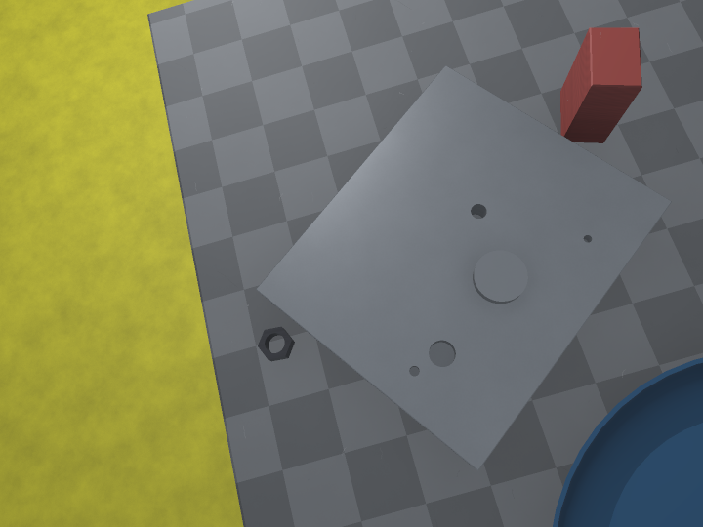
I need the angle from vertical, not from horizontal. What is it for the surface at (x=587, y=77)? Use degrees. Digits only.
2
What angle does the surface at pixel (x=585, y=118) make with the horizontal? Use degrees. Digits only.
90
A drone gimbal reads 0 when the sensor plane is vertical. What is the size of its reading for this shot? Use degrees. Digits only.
73
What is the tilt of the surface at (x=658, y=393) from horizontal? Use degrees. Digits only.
36
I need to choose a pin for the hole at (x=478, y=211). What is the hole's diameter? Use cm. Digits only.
1
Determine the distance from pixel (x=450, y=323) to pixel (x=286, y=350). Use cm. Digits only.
10
